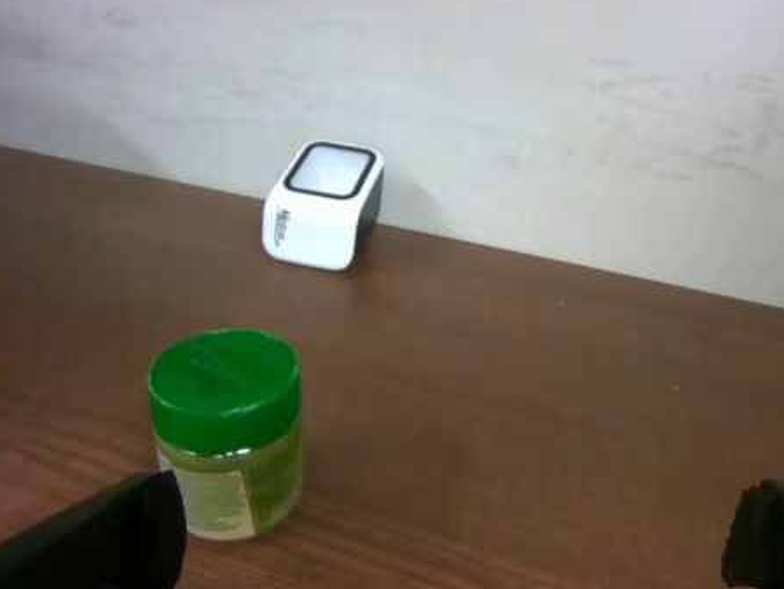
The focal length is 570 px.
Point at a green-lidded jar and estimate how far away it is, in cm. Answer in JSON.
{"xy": [224, 378], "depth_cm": 25.5}
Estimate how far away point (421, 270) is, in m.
0.566
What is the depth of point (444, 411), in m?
0.386
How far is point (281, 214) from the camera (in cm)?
52.4
